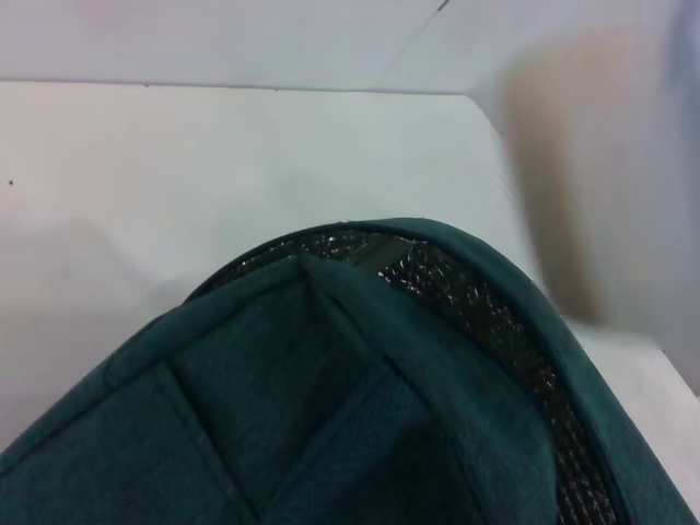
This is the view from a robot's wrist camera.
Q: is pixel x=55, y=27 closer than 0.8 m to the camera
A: Yes
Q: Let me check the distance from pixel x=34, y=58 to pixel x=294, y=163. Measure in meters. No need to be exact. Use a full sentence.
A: The distance from pixel x=34, y=58 to pixel x=294, y=163 is 0.20 m.
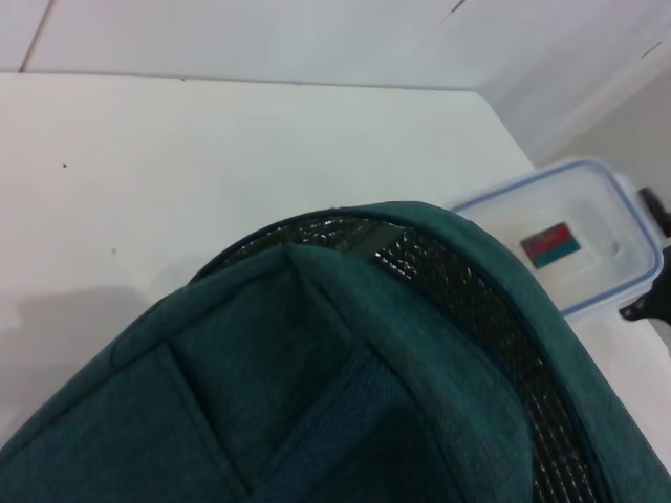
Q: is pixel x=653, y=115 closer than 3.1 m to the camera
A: Yes
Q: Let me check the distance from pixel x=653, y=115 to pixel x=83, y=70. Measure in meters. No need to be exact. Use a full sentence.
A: The distance from pixel x=653, y=115 to pixel x=83, y=70 is 1.25 m.
